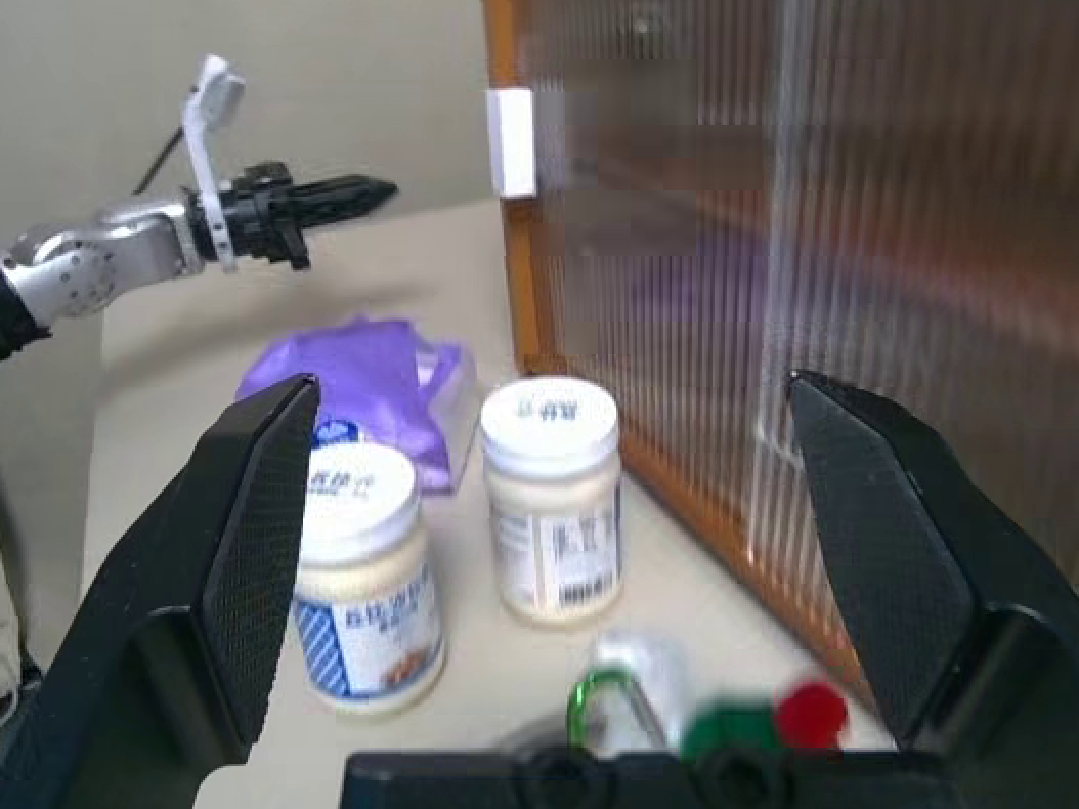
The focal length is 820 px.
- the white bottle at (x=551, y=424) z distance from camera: 12.5 in
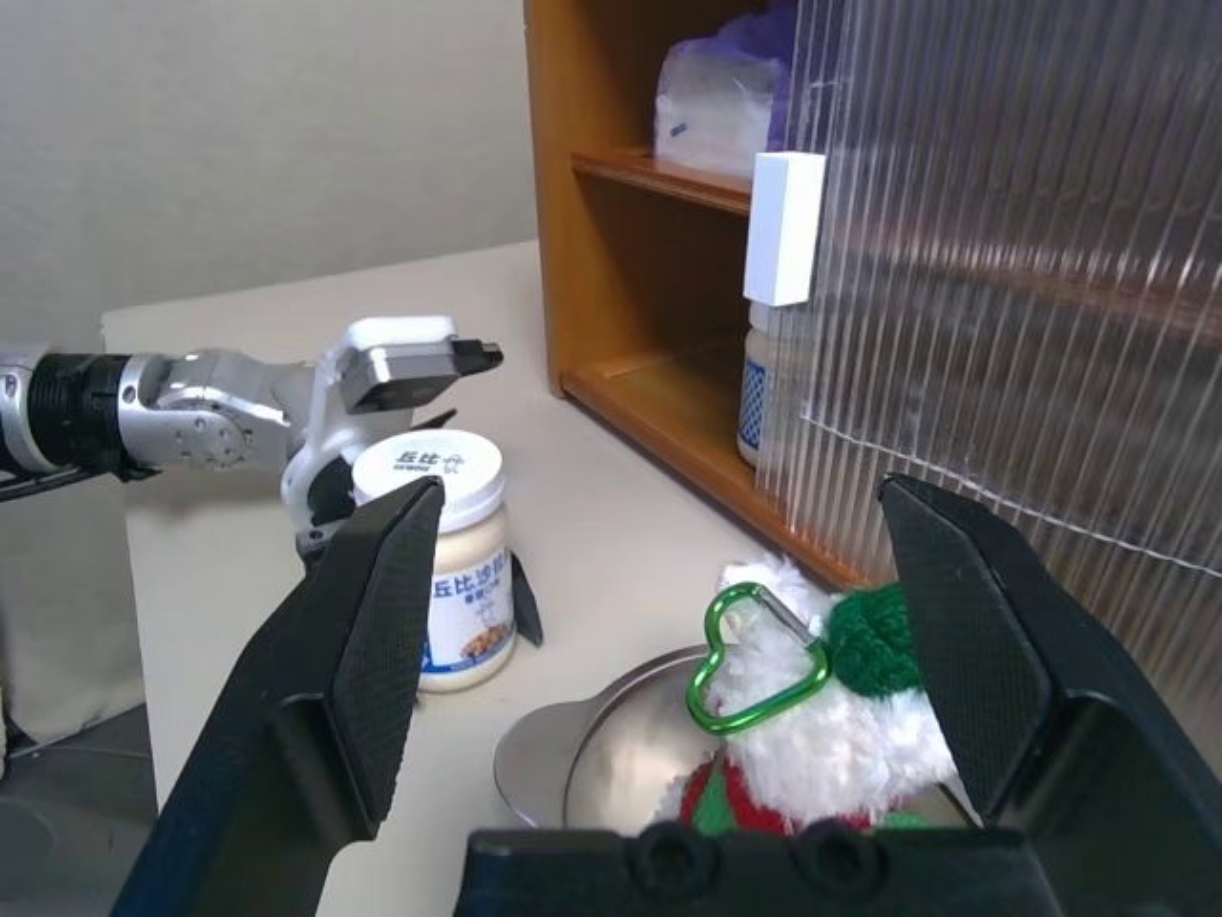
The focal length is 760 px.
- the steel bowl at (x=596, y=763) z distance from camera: 10.3 in
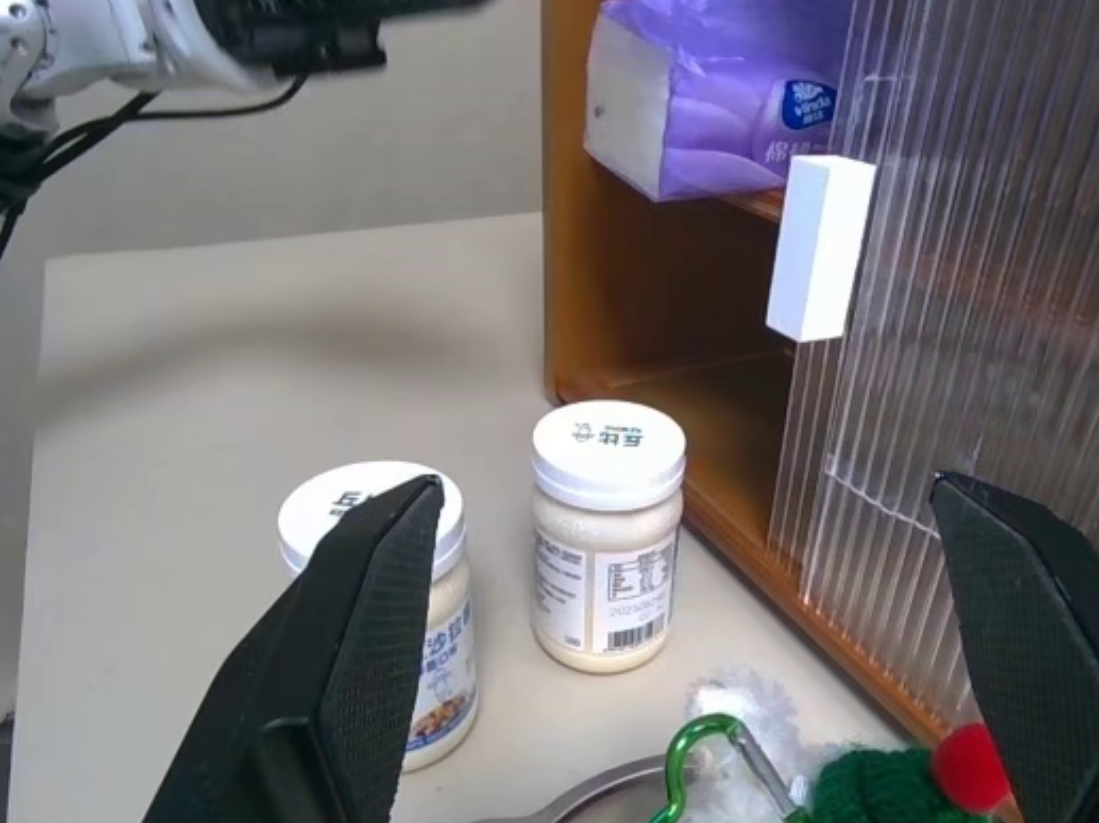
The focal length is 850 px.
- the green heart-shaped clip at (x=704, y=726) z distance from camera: 8.1 in
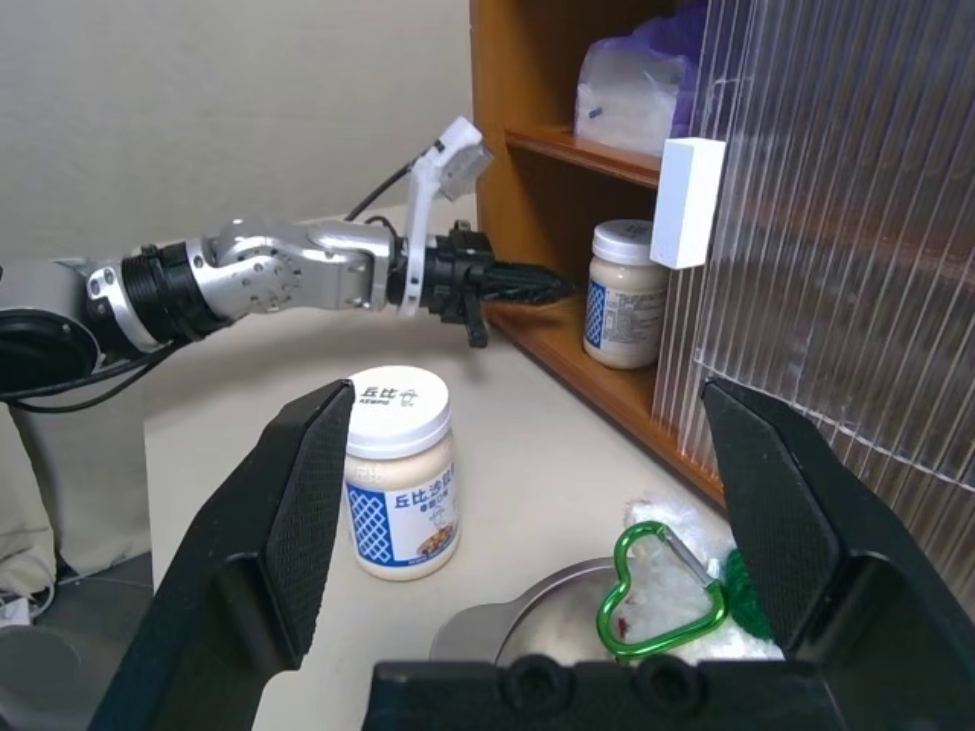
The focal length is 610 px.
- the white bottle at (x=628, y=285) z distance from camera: 14.5 in
